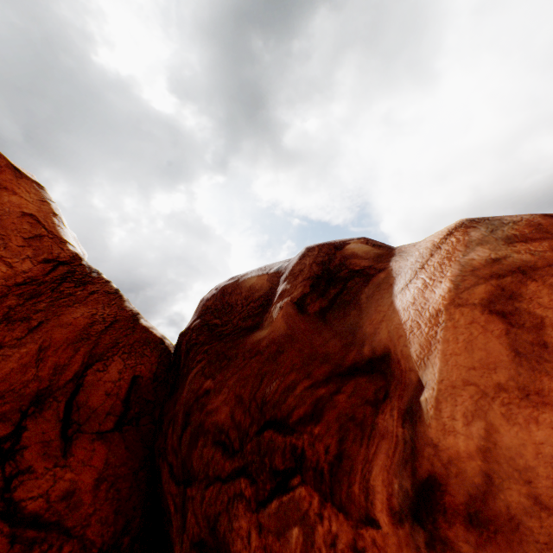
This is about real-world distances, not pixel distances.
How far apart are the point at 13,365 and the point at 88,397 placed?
2.37 m

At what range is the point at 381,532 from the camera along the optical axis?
137 inches

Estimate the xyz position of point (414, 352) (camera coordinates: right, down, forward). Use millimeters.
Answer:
(2192, 1216, 4398)

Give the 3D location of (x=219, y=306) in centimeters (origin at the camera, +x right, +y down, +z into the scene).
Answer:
(-262, 138, 1279)

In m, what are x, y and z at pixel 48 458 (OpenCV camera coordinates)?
(-6.39, 5.10, 7.76)

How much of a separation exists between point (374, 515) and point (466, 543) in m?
1.08

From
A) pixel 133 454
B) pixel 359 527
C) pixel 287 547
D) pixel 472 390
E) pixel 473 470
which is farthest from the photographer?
pixel 133 454

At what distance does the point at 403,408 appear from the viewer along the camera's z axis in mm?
4105

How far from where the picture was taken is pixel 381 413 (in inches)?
181

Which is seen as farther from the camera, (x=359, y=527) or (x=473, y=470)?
(x=359, y=527)

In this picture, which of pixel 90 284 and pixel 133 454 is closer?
pixel 133 454

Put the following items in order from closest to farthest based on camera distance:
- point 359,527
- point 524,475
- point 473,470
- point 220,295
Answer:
point 524,475
point 473,470
point 359,527
point 220,295

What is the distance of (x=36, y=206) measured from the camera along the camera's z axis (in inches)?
425

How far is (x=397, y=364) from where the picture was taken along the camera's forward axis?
4.91 m

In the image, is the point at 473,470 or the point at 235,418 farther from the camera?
the point at 235,418

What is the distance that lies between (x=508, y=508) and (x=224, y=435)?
18.8 ft

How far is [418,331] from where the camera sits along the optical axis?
448 centimetres

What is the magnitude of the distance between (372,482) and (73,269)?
1224cm

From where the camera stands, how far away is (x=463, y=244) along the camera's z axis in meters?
4.78

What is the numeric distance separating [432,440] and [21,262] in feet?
41.8

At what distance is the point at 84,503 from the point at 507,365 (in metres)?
10.6

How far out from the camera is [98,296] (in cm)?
1138

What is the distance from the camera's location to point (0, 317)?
8648mm
